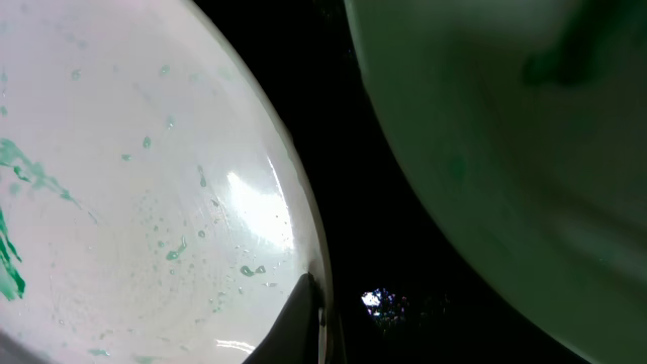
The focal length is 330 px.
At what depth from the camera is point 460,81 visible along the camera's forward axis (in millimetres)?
71

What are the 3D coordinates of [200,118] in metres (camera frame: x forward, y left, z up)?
(0.089, 0.032, 0.017)

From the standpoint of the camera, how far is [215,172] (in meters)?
0.092

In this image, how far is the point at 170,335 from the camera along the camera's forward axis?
12.0 centimetres

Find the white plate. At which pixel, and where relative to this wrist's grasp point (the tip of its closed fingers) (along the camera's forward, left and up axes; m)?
(153, 152), offset (0.000, 0.048, 0.043)

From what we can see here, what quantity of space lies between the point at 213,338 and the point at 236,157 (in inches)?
2.72

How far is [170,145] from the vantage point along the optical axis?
93 millimetres

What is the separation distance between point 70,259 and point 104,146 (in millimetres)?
52

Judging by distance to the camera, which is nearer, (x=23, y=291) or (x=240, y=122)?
(x=240, y=122)

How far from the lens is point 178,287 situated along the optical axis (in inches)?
4.32

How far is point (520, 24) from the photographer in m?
0.065

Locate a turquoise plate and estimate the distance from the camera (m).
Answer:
(505,121), 0.073 m

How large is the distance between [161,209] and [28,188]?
52 millimetres

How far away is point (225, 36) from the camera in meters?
0.083

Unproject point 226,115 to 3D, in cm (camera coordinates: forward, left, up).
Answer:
(8.7, 2.5, 1.7)

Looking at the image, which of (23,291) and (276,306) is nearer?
(276,306)

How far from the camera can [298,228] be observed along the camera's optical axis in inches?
3.55

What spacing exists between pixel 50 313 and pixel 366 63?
0.158 metres

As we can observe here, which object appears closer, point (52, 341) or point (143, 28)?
point (143, 28)
